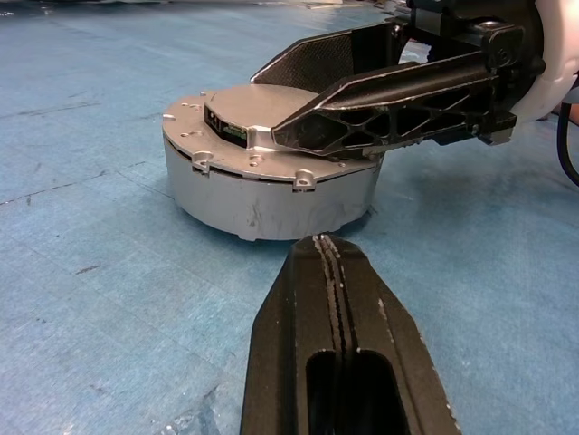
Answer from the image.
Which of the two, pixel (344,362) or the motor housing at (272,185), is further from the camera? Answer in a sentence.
Of the pair pixel (344,362) and the motor housing at (272,185), the one farther out is the motor housing at (272,185).

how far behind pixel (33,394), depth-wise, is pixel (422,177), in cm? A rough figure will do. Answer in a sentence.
How much farther pixel (422,177) is than pixel (33,394) from the camera: 12 centimetres.

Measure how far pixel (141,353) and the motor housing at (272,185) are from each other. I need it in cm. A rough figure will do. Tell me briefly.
Pixel (141,353) and the motor housing at (272,185) are 6 centimetres apart.

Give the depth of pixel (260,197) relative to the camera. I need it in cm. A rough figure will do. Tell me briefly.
The camera sees pixel (260,197) at a depth of 12 centimetres.

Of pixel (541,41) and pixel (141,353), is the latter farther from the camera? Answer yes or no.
no

